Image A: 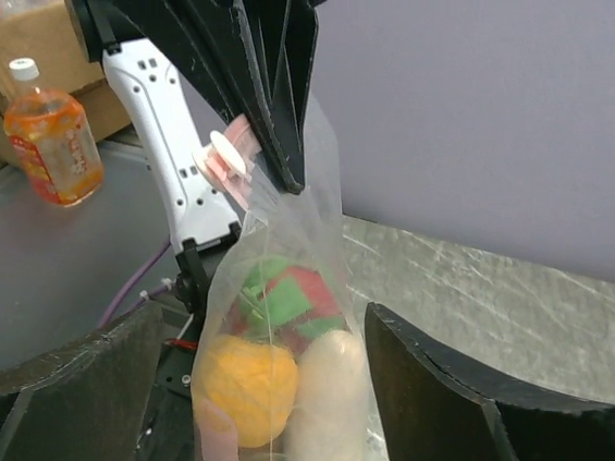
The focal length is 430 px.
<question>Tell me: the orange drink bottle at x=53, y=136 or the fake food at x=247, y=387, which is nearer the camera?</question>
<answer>the fake food</answer>
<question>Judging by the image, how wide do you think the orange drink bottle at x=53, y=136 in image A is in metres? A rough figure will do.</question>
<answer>about 0.11 metres</answer>
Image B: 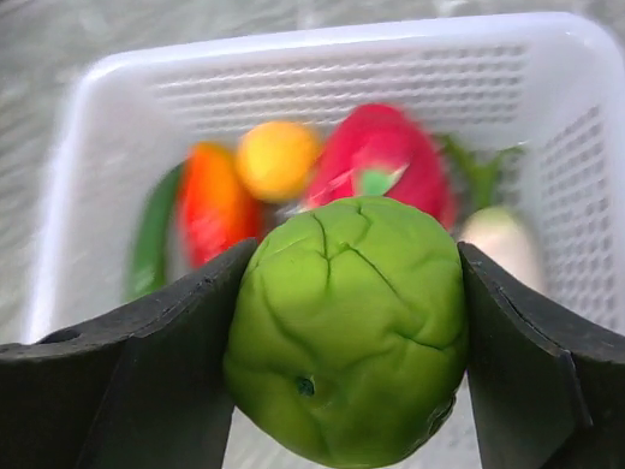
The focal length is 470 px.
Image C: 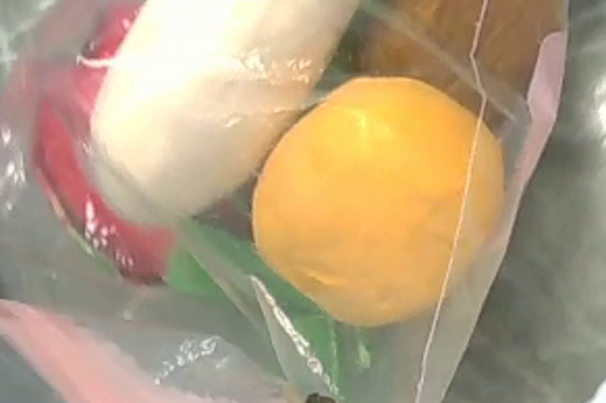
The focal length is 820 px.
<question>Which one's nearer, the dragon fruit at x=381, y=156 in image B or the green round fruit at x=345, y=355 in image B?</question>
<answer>the green round fruit</answer>
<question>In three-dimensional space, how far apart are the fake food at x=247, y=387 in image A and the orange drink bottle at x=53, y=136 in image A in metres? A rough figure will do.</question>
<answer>about 0.53 metres</answer>
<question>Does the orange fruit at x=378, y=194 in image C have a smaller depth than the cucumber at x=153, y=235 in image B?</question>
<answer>yep</answer>
